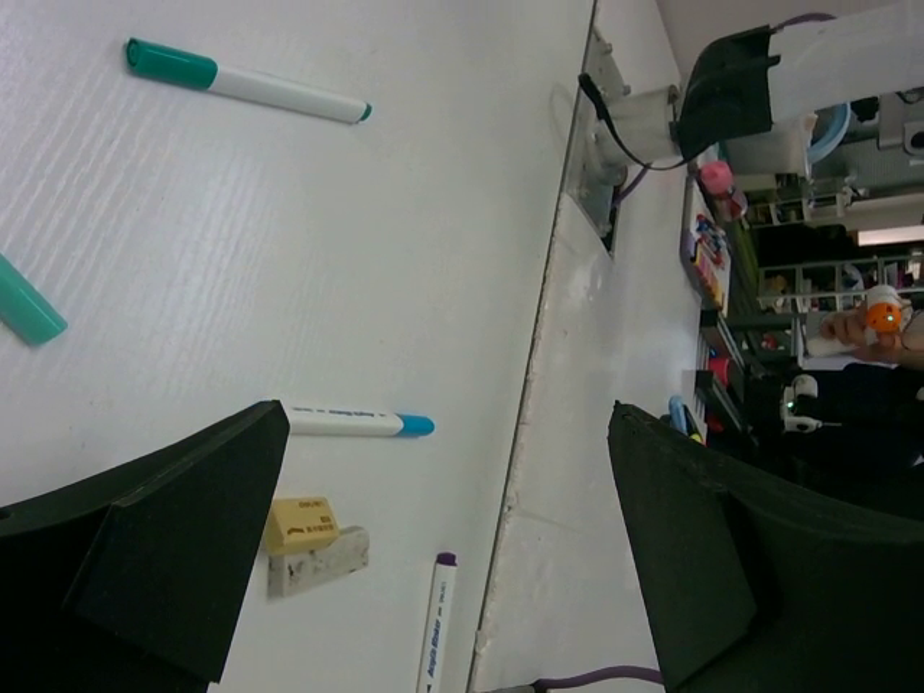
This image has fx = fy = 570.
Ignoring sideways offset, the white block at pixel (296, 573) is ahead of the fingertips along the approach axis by 0.2 inches.
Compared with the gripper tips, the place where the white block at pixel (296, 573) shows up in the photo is lower.
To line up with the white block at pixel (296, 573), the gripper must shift left.
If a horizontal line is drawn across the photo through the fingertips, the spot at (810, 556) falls below it.
